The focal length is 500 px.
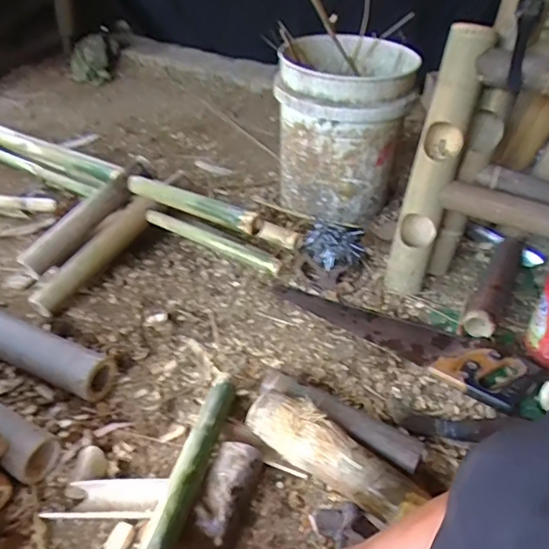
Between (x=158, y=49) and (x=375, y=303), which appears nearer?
(x=375, y=303)

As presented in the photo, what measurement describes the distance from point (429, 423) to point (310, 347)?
0.822 feet

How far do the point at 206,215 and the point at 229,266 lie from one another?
16.2 centimetres

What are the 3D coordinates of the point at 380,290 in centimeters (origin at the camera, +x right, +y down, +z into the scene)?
(21.9, 3.3, 103.8)

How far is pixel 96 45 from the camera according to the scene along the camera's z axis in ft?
6.312

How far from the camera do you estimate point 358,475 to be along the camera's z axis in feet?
2.214

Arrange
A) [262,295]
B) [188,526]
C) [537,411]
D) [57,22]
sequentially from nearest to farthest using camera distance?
[188,526], [537,411], [262,295], [57,22]

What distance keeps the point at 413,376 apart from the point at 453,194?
0.340 m

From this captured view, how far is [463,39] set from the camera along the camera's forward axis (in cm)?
83.2

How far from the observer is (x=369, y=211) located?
1155mm

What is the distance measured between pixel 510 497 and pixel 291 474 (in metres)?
0.554

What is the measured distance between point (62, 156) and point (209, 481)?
91.3cm

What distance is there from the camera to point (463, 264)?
1.090m

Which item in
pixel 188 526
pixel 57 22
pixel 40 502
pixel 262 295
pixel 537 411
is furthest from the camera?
pixel 57 22

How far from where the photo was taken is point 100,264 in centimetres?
106.1

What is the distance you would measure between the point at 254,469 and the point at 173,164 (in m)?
1.004

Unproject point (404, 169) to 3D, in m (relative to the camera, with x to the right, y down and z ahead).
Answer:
(0.368, -0.295, 1.418)

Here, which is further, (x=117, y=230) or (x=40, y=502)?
(x=117, y=230)

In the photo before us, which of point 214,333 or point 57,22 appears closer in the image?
point 214,333

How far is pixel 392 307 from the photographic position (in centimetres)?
101.0

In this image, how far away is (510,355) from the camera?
874mm

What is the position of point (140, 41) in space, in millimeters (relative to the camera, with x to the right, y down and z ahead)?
(-558, -970, 2096)

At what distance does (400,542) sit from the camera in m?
0.439
